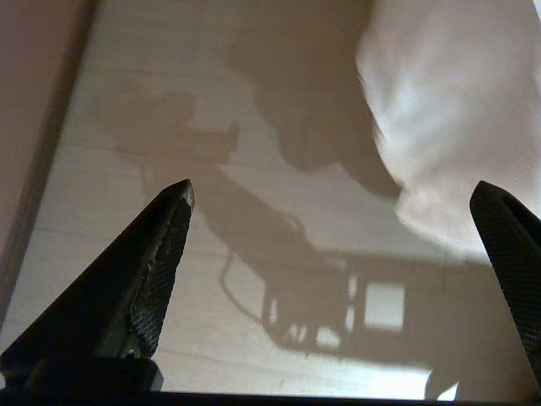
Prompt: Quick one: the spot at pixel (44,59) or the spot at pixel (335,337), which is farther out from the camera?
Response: the spot at pixel (44,59)

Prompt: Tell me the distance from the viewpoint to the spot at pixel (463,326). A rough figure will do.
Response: 0.64 m

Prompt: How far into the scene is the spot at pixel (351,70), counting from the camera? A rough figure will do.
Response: 0.76 m

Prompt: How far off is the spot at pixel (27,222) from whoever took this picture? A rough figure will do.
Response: 0.85 m

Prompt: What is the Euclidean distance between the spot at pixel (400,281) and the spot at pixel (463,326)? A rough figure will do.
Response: 0.14 m

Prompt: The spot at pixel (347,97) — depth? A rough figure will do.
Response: 0.76 m

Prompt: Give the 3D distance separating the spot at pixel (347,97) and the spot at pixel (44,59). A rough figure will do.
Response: 0.64 m

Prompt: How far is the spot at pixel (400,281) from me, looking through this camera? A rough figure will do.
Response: 0.68 m

